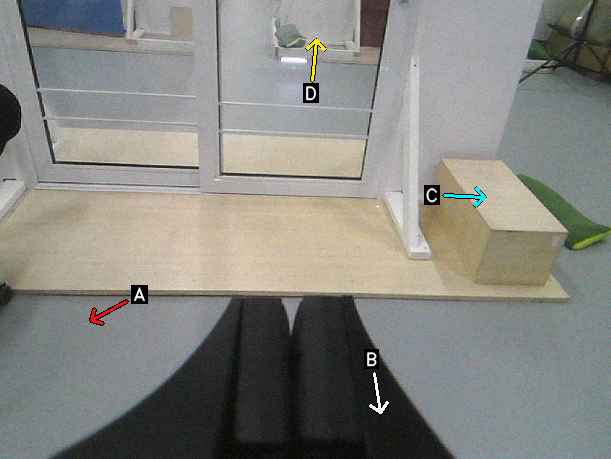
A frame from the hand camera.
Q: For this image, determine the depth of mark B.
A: 0.09 meters
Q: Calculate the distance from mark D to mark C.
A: 0.78 meters
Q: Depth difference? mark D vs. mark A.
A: 0.33 meters
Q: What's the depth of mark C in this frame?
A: 1.61 meters
